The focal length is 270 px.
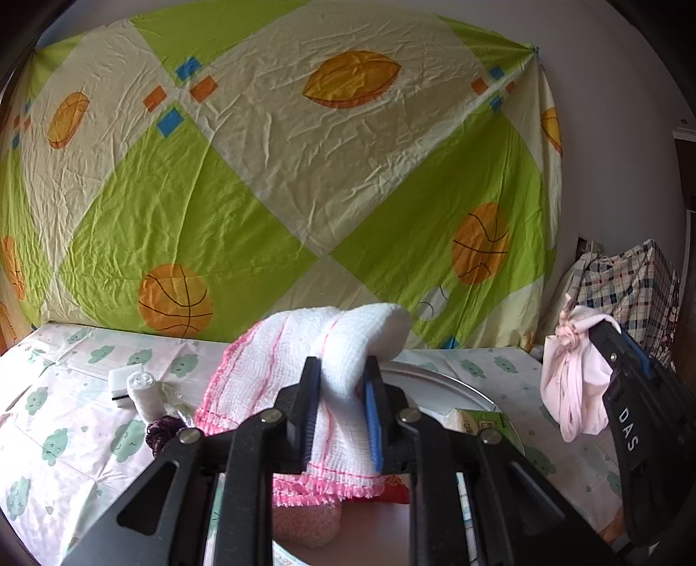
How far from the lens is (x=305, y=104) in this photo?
313 mm

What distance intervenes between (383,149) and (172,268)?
0.377m

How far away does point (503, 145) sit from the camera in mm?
383

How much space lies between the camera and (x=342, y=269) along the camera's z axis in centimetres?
42.8

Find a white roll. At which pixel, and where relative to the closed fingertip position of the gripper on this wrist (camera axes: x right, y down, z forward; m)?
[143,391], offset (-0.196, 0.059, 0.071)

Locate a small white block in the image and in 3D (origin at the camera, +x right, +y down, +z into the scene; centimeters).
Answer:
(120, 383), at (-29.0, 11.3, 24.8)

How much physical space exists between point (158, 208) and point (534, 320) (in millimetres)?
748

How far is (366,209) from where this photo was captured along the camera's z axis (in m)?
0.385

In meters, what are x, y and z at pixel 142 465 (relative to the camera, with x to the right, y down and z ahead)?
(-0.207, 0.175, 0.178)

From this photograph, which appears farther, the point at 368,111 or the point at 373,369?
the point at 368,111

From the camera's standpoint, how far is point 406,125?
0.350 m

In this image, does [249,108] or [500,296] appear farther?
[500,296]

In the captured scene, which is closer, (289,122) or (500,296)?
(289,122)

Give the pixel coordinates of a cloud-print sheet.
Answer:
(65,418)

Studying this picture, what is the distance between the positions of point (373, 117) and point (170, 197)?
33.0cm

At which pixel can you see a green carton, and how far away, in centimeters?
(478, 420), 21.1 centimeters

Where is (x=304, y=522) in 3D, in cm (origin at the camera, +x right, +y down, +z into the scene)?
(-2.7, 16.7, 14.5)

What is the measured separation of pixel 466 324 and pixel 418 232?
0.721ft

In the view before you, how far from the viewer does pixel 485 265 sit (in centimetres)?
46.6

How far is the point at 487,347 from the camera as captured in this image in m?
0.532

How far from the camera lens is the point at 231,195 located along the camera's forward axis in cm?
34.1
